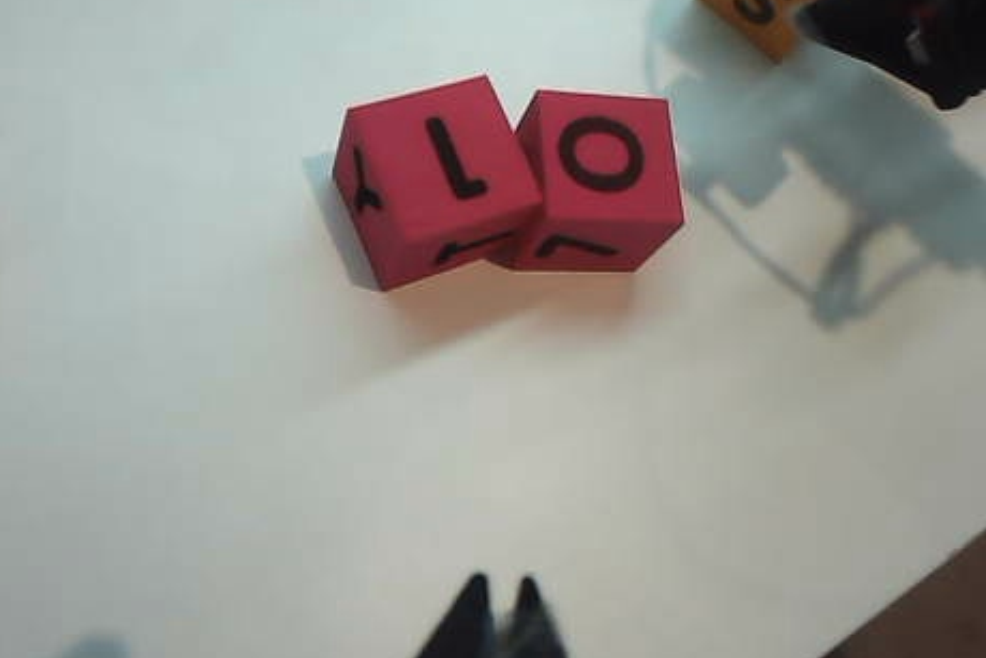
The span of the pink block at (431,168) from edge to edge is 6.4 cm.
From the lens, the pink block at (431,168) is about 31.5 cm away.
